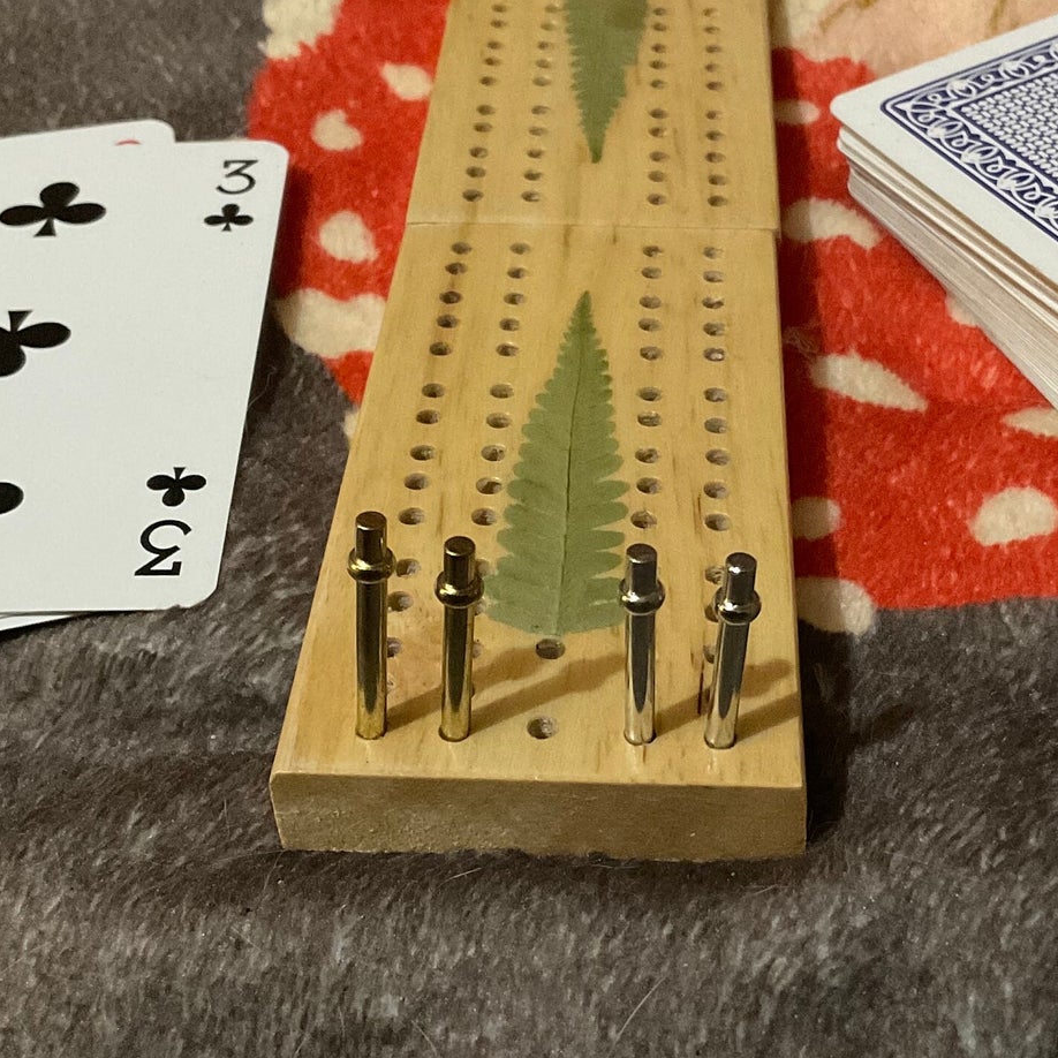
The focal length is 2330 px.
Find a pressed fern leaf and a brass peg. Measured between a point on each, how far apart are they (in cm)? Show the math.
Pressed fern leaf: pixel (564, 497), depth ≈ 31.1 cm
Brass peg: pixel (370, 624), depth ≈ 27.5 cm
Offset in the image plane ≈ 2.7 cm
Depth offset = 31.1 - 27.5 = 3.6 cm
Total distance = √(offset in the image plane² + depth offset²) = √(2.7² + 3.6²) = 4.5 cm
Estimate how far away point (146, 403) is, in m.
0.338
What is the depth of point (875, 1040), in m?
0.267
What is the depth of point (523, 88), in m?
0.388
